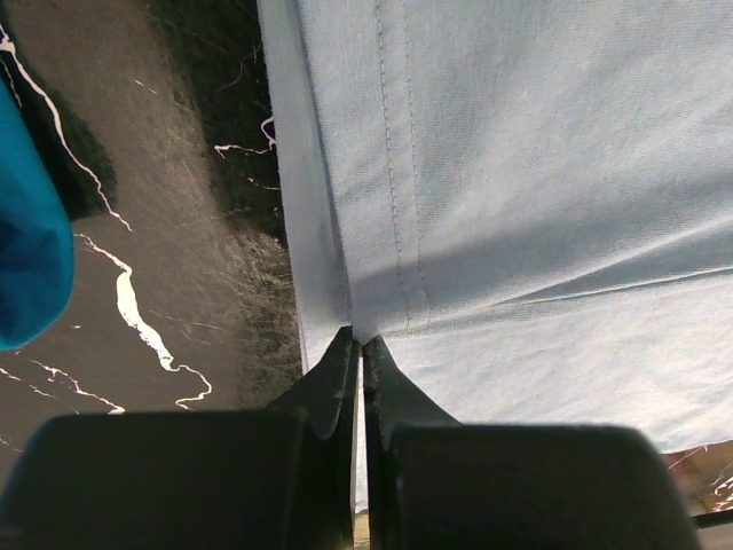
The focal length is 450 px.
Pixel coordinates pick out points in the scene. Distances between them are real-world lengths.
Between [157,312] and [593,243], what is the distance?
0.484 ft

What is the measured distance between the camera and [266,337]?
0.161m

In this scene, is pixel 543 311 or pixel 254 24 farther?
pixel 543 311

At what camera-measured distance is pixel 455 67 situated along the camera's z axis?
0.357 feet

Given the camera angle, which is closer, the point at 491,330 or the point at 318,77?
the point at 318,77

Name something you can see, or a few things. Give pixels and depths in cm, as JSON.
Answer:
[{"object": "cloth", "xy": [514, 172], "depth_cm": 13.1}]

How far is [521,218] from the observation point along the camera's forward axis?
143 mm

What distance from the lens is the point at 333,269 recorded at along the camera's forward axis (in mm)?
142

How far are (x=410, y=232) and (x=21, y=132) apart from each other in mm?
99

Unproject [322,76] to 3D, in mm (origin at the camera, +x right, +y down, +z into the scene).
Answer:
(-11, -48, 105)

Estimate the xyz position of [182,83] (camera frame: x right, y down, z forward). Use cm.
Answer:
(-4.3, -4.5, 10.2)

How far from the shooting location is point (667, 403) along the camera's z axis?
0.237 m

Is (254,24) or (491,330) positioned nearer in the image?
(254,24)

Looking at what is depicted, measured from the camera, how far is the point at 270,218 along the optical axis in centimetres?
12.9

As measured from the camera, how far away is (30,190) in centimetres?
10.0

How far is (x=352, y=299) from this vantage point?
0.150m

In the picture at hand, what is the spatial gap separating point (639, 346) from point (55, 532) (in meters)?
0.223

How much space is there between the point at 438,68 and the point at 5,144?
0.321 ft
